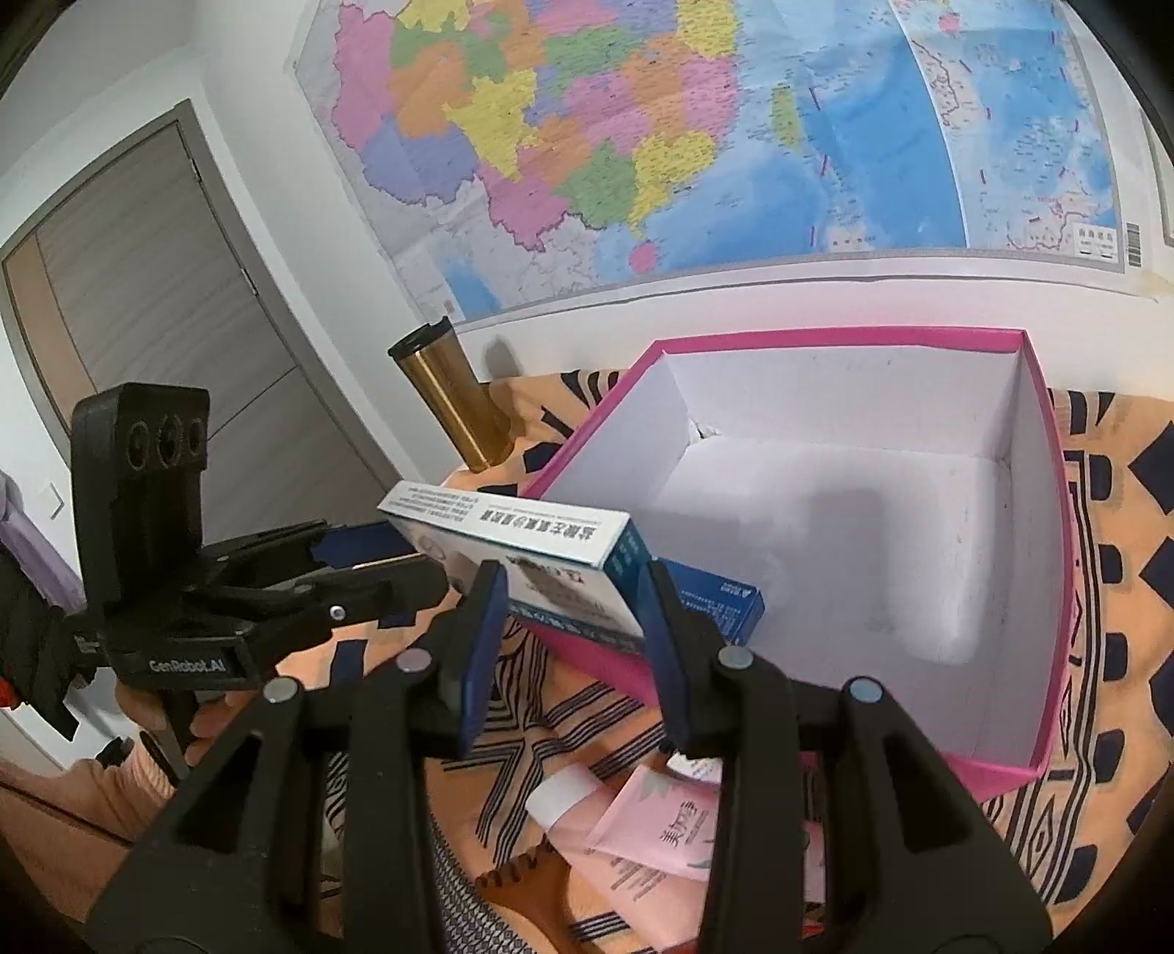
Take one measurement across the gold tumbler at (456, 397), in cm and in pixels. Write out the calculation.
True size ≈ 6.8 cm
Edge pixels: (434, 413), (479, 381)
Size in the image = sqrt((479 - 434)^2 + (413 - 381)^2) = 55 px
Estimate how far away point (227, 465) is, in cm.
110.6
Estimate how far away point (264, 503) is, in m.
1.197
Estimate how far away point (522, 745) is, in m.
0.247
